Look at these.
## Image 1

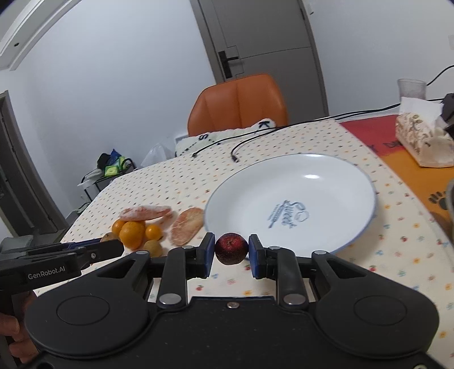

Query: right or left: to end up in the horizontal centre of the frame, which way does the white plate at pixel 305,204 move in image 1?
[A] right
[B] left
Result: B
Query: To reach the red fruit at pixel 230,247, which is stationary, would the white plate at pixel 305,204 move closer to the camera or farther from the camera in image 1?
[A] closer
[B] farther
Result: A
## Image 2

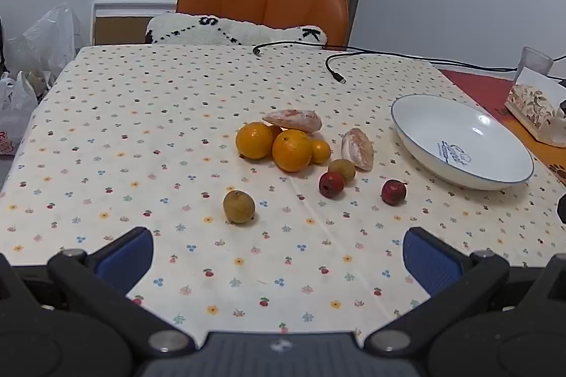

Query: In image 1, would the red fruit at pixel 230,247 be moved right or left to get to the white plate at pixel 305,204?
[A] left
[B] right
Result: B
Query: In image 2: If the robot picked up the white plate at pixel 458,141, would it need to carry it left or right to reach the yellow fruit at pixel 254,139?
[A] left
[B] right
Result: A
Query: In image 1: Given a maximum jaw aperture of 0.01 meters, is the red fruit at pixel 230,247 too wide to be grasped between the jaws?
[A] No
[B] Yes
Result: B
